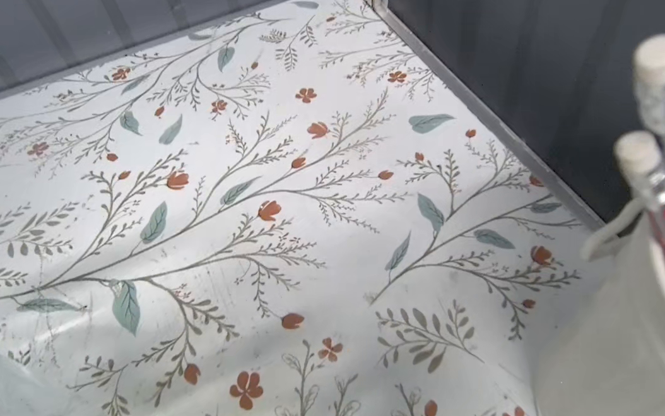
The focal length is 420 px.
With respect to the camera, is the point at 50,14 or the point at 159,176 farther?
the point at 50,14

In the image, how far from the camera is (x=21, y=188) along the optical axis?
31.3cm

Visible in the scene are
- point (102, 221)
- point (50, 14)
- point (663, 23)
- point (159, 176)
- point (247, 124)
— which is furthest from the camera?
point (50, 14)

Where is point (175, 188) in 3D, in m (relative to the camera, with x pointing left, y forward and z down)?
(0.110, 0.298, -0.013)

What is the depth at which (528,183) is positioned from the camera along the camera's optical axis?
271 mm

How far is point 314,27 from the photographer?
0.40 m

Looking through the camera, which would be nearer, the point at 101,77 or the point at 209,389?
the point at 209,389

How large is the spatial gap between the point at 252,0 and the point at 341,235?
0.30 meters

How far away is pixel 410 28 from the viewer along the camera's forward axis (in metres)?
0.42

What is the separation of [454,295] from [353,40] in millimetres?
244

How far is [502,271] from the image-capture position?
0.24 meters

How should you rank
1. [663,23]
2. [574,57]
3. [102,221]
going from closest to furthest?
[663,23] → [574,57] → [102,221]

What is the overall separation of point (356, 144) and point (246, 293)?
0.416ft

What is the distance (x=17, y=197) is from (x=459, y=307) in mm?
310

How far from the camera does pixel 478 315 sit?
0.734 feet

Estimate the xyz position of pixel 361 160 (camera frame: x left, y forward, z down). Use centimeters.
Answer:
(-2.0, 29.7, -3.1)

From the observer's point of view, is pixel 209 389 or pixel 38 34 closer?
pixel 209 389

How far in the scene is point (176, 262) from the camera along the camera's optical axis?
10.31 inches

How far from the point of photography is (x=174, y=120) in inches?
13.46

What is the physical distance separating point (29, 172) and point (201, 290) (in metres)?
0.18

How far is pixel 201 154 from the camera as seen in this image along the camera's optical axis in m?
0.32

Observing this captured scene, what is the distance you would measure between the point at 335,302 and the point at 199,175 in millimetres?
136

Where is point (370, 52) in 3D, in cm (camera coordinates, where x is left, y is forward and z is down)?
(-3.3, 36.9, -12.5)
